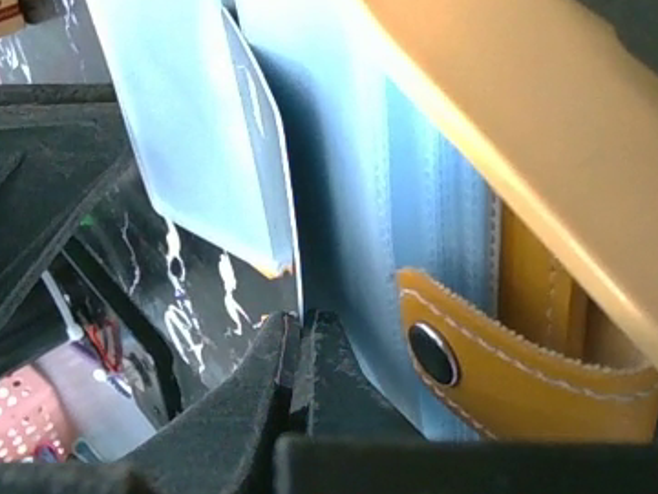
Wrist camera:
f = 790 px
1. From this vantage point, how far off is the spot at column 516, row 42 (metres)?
0.061 m
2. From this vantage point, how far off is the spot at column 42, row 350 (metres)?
0.403 m
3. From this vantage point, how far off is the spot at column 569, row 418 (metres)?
0.104 m
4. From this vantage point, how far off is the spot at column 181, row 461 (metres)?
0.078 m
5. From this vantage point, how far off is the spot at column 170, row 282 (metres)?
0.291 m
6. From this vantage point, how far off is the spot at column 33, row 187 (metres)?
0.209 m
